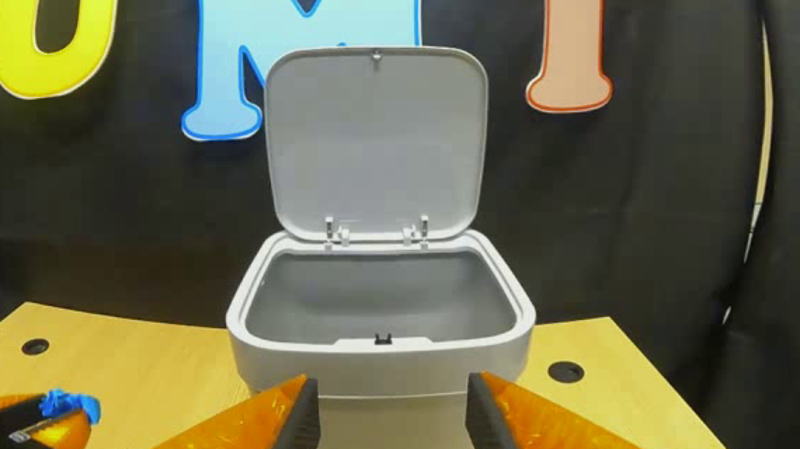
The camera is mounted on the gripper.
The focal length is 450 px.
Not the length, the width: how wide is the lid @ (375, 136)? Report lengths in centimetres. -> Roughly 18.4 centimetres.
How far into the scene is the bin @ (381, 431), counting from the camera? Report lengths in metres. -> Roughly 0.255 metres.
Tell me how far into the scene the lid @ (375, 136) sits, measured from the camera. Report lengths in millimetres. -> Roughly 374 millimetres.
